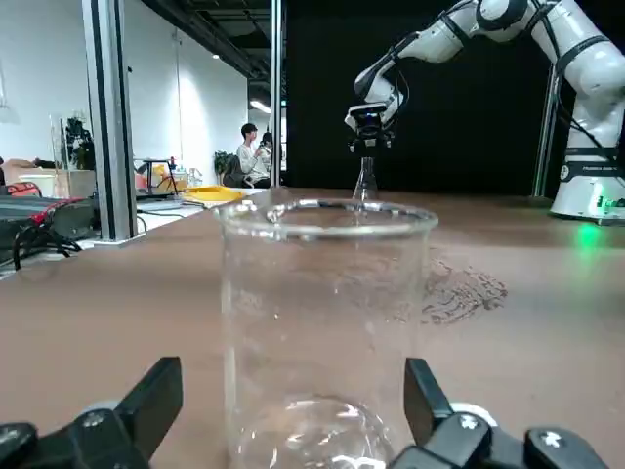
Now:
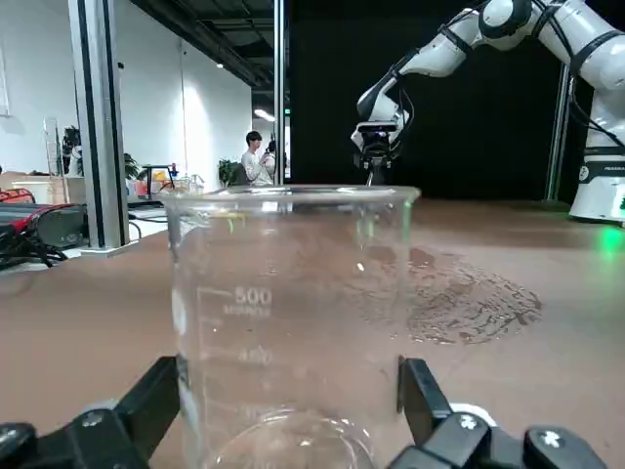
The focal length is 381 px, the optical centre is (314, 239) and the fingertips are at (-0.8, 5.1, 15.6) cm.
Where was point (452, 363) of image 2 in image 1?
[423, 341]
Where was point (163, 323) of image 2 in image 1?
[178, 312]
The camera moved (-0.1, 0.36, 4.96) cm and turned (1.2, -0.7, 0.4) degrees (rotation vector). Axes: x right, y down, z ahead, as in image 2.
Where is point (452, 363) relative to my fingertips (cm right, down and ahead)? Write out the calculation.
In image 1: (423, 341)
Lens distortion: small
Corrected for the turn = (423, 341) rotated by (-1.2, 0.7, -0.4) degrees = (429, 349)
Parallax in x = 429 - 452 = -23 px
Pixels from centre = 429 - 314 = 115 px
Depth = (focal length * move right - pixels from centre * move ahead) / parallax = (381 * (-0.1) - 115 * 4.96) / (-23) = (-38.1 - 570.4) / (-23) = -608.5 / (-23) = 26.5 cm
Right of the camera ~ 9.7 cm
Down from the camera ~ 8.7 cm
Offset = (right, down, depth) - fingertips = (9.7, 8.7, 26.5) - (-0.8, 5.1, 15.6) = (10.5, 3.6, 10.9) cm
Between the fingers? no
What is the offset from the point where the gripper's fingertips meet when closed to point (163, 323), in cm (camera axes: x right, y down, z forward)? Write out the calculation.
In image 1: (178, 312)
Lens distortion: small
Corrected for the turn = (178, 312) rotated by (-1.2, 0.7, -0.4) degrees = (183, 321)
Parallax in x = 183 - 163 = 20 px
Pixels from centre = 183 - 314 = -131 px
Depth = (focal length * move right - pixels from centre * move ahead) / parallax = (381 * (-0.1) - (-131) * 4.96) / 20 = (-38.1 - (-649.76)) / 20 = 611.66 / 20 = 30.6 cm
Right of the camera = (x - centre x) * depth / focal length = (163 - 314) * 30.6 / 381 = -12.1 cm
Down from the camera = (y - centre y) * depth / focal length = (323 - 239) * 30.6 / 381 = 6.7 cm
Offset = (right, down, depth) - fingertips = (-12.1, 6.7, 30.6) - (-0.8, 5.1, 15.6) = (-11.3, 1.6, 15.0) cm
Between the fingers? no
